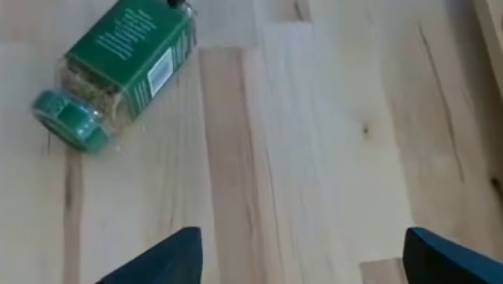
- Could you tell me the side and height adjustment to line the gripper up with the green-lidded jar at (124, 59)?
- 9.0 cm left; 3.3 cm up
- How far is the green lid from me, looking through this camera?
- 22.4 cm
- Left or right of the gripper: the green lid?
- left
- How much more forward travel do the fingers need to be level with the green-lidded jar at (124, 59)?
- 14.6 cm
